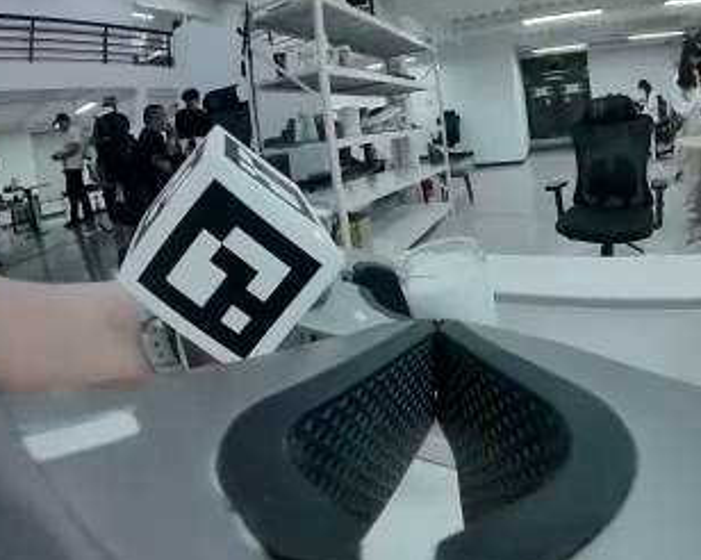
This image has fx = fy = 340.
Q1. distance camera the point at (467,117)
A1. 3.66 metres

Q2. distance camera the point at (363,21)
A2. 1.49 metres

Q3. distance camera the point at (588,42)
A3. 2.74 metres

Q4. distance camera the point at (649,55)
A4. 2.51 metres

